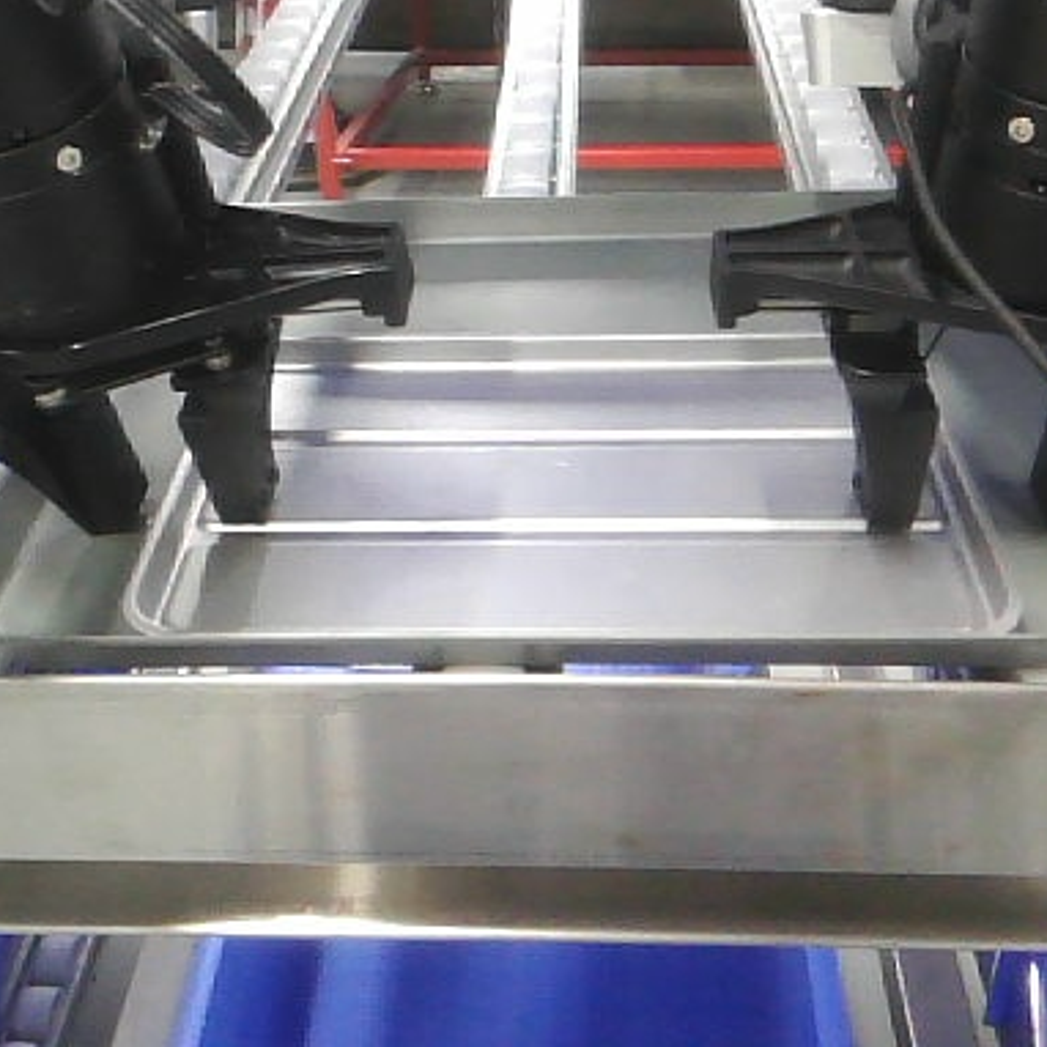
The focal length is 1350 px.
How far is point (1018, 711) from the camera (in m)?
0.317
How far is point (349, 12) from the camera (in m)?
0.882
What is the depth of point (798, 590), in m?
0.369
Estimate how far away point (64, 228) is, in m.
0.304
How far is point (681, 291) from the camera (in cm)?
50.8
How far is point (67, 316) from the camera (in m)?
0.317
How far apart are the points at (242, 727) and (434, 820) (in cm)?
5.5
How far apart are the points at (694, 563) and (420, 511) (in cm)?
8.3
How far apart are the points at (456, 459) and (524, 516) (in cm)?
3.4
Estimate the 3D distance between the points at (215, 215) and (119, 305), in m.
0.042
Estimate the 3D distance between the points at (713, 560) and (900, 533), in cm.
5.5
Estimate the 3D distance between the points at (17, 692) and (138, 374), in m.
0.081
